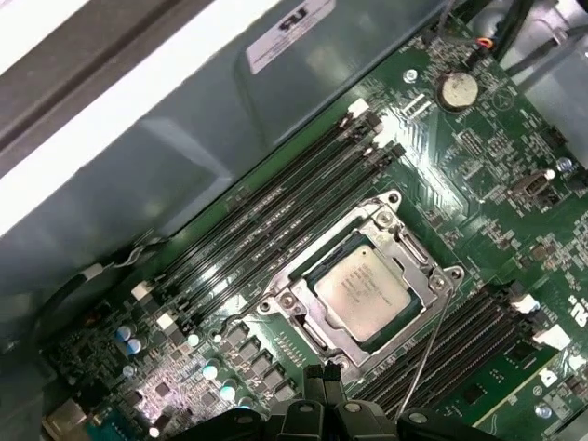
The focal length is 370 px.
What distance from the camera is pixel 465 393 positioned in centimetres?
19.4

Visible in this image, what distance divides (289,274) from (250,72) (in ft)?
0.411

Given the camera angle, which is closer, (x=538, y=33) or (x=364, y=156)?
(x=364, y=156)

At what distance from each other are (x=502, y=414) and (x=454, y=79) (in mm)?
191

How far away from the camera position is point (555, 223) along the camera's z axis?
0.683 ft

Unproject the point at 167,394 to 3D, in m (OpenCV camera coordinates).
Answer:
(-0.072, 0.099, 0.205)

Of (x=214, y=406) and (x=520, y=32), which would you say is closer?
(x=214, y=406)

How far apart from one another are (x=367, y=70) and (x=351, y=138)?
0.128ft

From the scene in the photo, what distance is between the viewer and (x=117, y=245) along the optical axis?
16.4 centimetres

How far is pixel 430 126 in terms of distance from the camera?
20.8cm

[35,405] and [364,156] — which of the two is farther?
[364,156]

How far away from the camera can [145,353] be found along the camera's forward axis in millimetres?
206

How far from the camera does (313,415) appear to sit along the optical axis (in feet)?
0.323

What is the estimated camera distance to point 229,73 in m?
0.095

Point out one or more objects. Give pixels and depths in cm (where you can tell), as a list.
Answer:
- cpu cover (413, 252): 20.1 cm
- thin wire locking lever (421, 364)

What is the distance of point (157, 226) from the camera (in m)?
0.189

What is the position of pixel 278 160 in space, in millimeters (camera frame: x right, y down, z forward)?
(-9, -33, 206)

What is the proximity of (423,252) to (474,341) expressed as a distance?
5.8cm
